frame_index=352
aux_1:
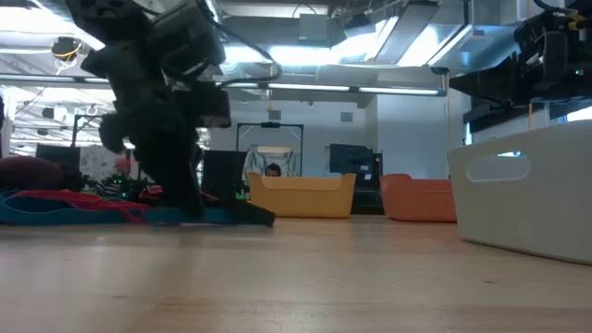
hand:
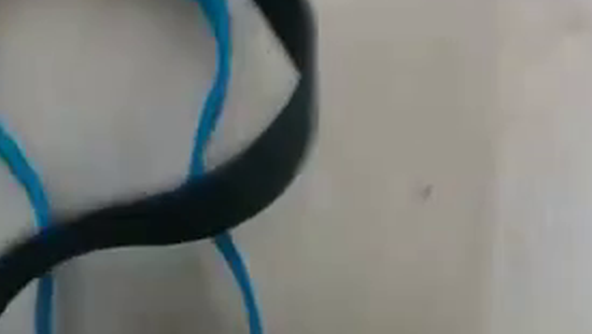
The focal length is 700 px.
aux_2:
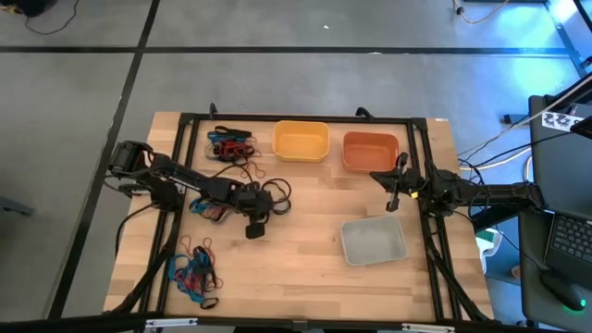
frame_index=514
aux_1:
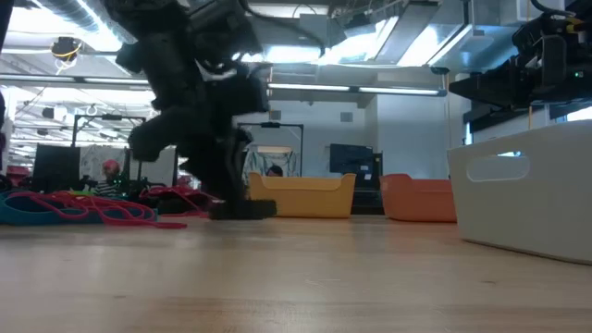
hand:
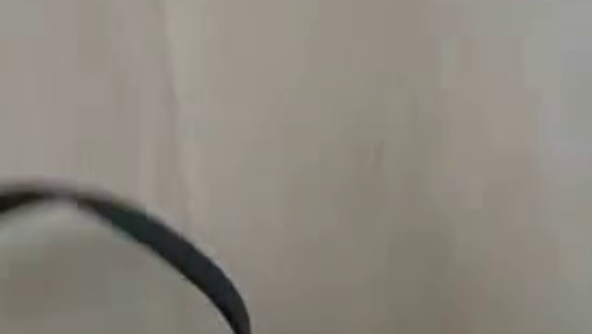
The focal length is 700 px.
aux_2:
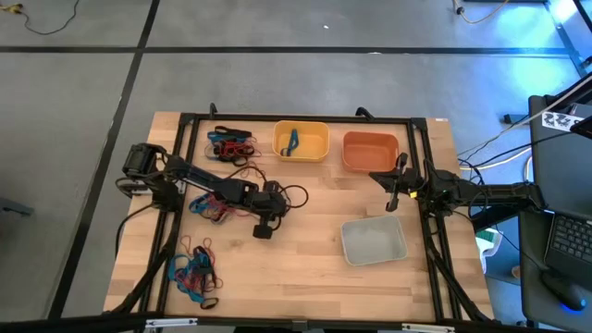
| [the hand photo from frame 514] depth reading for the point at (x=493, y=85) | 5 inches |
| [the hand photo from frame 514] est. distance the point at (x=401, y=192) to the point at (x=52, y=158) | 3 inches |
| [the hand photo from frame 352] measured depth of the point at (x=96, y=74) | 5 inches |
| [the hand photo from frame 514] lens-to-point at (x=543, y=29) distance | 6 inches |
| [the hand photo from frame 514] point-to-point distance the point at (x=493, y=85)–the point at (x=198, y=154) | 2 inches |
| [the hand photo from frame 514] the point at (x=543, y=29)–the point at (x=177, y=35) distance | 3 inches |
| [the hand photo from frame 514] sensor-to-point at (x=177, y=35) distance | 6 inches |
